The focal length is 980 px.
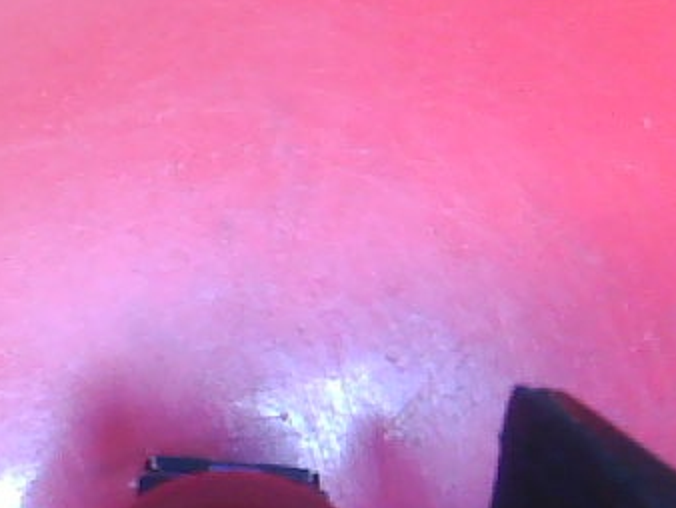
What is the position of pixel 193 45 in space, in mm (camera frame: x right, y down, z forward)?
(-29, -42, 195)

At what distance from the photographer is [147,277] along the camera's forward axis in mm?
185

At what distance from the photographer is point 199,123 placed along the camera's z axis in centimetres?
19.2

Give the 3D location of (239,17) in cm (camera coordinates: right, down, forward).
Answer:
(-2.0, -4.8, 19.8)

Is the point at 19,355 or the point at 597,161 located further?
the point at 597,161

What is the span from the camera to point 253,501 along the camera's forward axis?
10.5 cm

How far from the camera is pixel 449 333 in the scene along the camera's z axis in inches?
7.48

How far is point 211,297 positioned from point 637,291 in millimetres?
82

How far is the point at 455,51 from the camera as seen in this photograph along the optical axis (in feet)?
0.663

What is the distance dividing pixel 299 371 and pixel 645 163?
81 millimetres

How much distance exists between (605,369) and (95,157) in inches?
4.16

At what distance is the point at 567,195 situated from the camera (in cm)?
19.9

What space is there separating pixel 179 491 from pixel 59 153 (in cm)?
10.0

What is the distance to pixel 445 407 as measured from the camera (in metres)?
0.187

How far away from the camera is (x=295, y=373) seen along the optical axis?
18.5 centimetres

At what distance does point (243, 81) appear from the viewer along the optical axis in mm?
195

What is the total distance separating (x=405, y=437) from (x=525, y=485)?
0.077 metres

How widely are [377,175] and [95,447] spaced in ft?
0.246

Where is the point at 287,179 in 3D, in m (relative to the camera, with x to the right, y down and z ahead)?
(-0.010, -0.015, 0.192)
